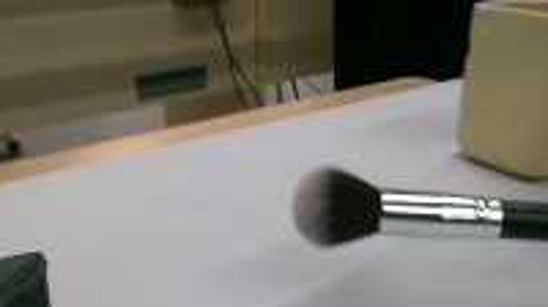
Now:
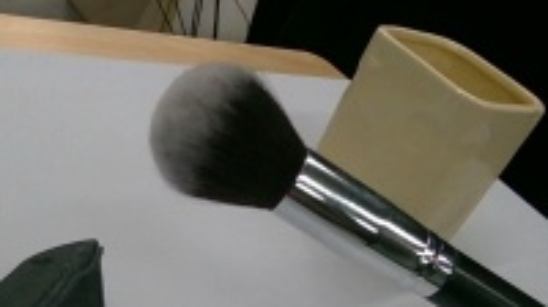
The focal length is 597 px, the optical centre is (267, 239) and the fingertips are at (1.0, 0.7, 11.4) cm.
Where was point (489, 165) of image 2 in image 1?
out of view
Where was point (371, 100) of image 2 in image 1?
[490, 59]
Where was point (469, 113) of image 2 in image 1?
out of view
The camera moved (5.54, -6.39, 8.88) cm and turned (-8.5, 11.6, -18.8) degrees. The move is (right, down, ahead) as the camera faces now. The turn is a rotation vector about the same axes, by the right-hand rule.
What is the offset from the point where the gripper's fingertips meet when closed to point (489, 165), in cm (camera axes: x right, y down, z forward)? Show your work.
Same point in image 1: out of view, so can't triangulate
Depth by eye ≈ 31.4 cm
Right of the camera = (x - centre x) × depth / focal length = (489 - 267) × 31.4 / 597 = 11.7 cm
Down from the camera = (y - centre y) × depth / focal length = (165 - 239) × 31.4 / 597 = -3.9 cm
Offset = (right, down, depth) - fingertips = (11.7, -3.9, 31.4) - (1.0, 0.7, 11.4) = (10.7, -4.6, 20.0) cm
Would the fingertips close on that exact spot? no
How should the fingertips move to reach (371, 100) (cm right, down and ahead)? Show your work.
Same point in image 1: (490, 59)
Lens distortion: small
Corrected for the turn = (490, 59) rotated by (8.5, -11.6, 18.8) degrees = (428, 36)
Shift in y = 36 - 100 = -64 px
Pixels from centre = 36 - 239 = -203 px
Depth = (focal length × move down - pixels from centre × move ahead) / shift = (597 × (-6.39) - (-203) × 8.88) / (-64) = (-3814.83 - (-1802.64)) / (-64) = -2012.19 / (-64) = 31.4 cm
Right of the camera = (x - centre x) × depth / focal length = (371 - 267) × 31.4 / 597 = 5.5 cm
Down from the camera = (y - centre y) × depth / focal length = (100 - 239) × 31.4 / 597 = -7.3 cm
Offset = (right, down, depth) - fingertips = (5.5, -7.3, 31.4) - (1.0, 0.7, 11.4) = (4.5, -8.0, 20.0) cm
Would the fingertips close on that exact spot? no
